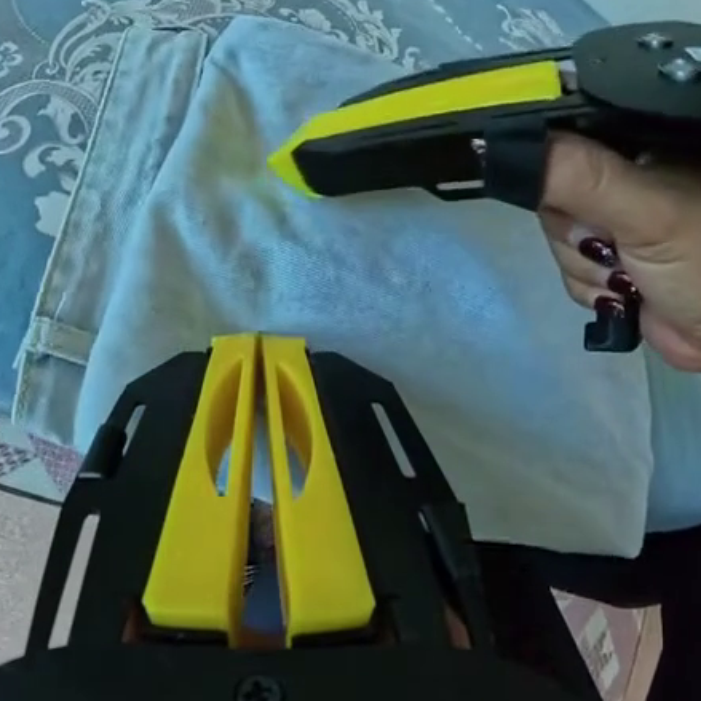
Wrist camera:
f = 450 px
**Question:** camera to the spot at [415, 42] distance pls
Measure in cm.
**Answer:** From where the picture was taken, the spot at [415, 42] is about 53.4 centimetres away.

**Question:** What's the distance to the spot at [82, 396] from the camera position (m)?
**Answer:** Measured from the camera, the spot at [82, 396] is 0.204 metres away.

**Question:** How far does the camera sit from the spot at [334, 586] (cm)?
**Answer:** The depth of the spot at [334, 586] is 6.6 centimetres.

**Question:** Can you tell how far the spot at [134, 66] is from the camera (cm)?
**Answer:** From where the picture was taken, the spot at [134, 66] is about 27.1 centimetres away.

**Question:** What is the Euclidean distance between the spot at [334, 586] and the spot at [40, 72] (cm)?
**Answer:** distance from the spot at [334, 586] to the spot at [40, 72] is roughly 44.5 centimetres

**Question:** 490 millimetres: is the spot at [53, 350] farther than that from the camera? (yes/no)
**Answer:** no

